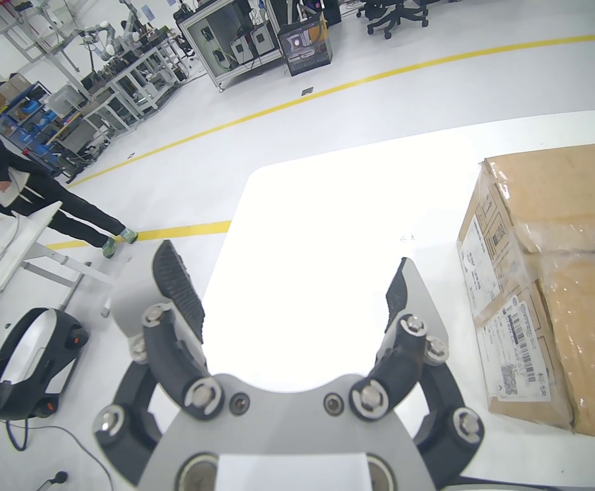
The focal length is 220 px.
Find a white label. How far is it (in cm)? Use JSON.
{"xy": [515, 372], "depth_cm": 18.4}
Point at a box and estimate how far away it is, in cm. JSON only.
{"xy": [525, 244], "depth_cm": 16.9}
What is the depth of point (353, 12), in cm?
274.3
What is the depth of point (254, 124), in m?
2.137
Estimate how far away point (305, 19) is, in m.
2.179
